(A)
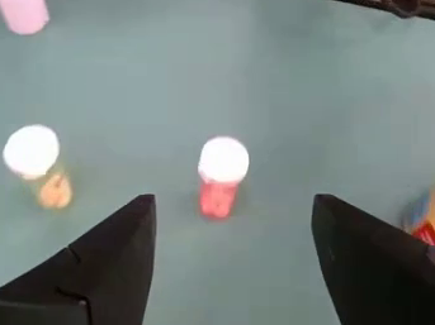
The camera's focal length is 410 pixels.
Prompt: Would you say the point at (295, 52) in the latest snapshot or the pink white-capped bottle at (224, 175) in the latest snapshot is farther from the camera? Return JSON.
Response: {"value": "point at (295, 52) in the latest snapshot"}

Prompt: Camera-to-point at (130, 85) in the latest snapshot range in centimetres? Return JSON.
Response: {"value_cm": 32}

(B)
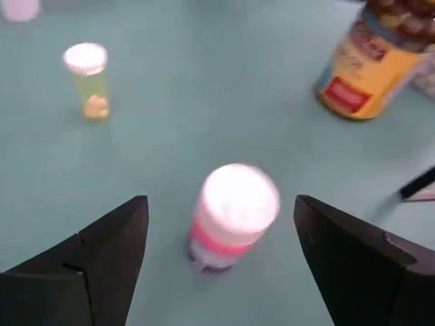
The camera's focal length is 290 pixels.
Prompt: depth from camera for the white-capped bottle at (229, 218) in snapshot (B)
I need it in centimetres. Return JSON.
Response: {"value_cm": 14}

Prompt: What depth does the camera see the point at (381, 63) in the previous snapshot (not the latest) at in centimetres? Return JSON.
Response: {"value_cm": 35}

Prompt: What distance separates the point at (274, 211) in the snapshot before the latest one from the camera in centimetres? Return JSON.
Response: {"value_cm": 28}

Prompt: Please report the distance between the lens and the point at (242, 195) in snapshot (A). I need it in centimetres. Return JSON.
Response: {"value_cm": 28}

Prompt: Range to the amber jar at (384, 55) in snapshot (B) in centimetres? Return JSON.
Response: {"value_cm": 25}

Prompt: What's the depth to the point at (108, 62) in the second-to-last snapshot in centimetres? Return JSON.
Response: {"value_cm": 33}

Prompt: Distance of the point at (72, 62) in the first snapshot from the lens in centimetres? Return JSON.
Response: {"value_cm": 32}

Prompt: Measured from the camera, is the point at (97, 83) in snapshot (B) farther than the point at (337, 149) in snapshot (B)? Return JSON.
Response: {"value": false}

